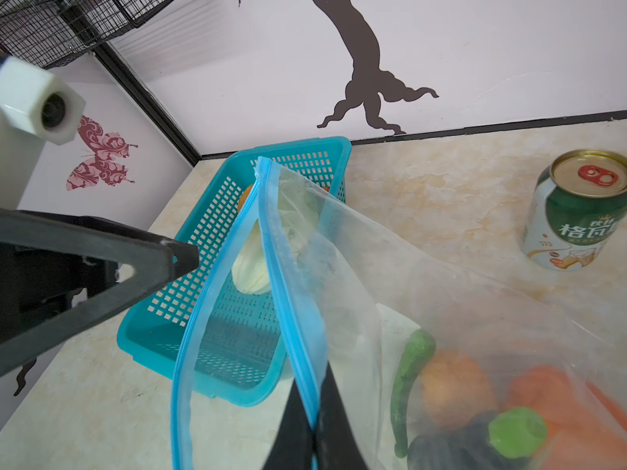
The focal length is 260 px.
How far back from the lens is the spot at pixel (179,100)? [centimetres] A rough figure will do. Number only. 68
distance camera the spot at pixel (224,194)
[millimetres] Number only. 497
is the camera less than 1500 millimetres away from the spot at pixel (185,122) yes
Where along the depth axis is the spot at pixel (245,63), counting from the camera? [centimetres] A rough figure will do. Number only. 54
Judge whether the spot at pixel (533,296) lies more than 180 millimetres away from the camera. yes
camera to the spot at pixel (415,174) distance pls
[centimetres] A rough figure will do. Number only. 44
